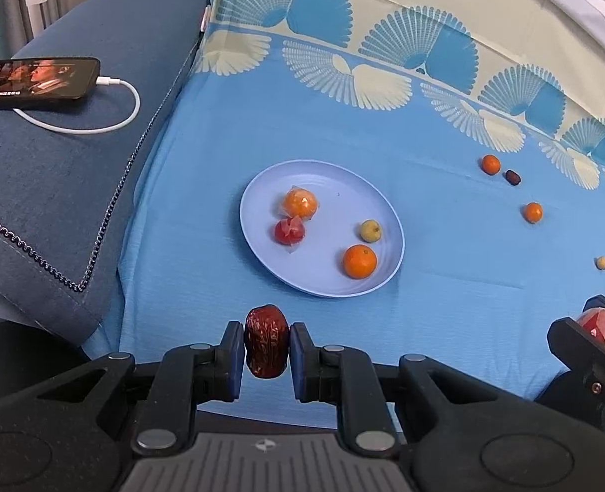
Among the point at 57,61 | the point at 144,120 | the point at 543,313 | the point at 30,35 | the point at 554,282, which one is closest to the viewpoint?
the point at 57,61

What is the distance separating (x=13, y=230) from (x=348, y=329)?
328 mm

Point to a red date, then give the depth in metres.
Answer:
(266, 340), 0.131 metres

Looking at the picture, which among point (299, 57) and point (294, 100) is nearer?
point (294, 100)

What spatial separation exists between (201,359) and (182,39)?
1.860 ft

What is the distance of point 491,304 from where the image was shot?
0.448m

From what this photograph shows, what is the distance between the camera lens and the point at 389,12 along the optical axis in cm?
62.5

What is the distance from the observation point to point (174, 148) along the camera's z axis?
46.0 centimetres

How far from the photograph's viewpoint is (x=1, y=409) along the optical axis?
0.053 metres

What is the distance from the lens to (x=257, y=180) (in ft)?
1.451

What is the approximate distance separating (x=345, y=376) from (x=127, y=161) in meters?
0.379

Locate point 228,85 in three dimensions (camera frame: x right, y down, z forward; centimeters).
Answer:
(-12.3, -27.6, 59.0)

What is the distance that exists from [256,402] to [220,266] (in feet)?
0.484

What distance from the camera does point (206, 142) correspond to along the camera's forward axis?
1.617 ft

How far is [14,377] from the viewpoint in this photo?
224 mm

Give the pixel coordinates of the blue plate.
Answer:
(379,202)

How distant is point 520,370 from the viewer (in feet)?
1.321

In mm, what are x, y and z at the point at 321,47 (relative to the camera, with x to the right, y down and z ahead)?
(46, -401, 679)
